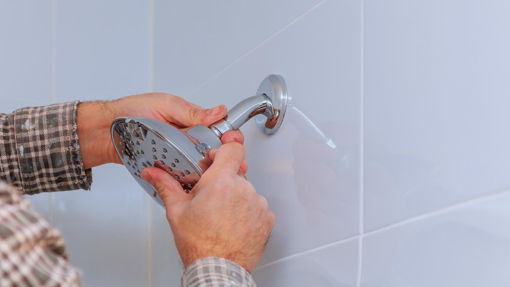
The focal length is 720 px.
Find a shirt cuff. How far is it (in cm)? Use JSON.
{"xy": [49, 149], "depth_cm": 87.8}
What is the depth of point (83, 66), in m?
1.114
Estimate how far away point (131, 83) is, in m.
1.170
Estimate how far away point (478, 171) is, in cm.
62.9
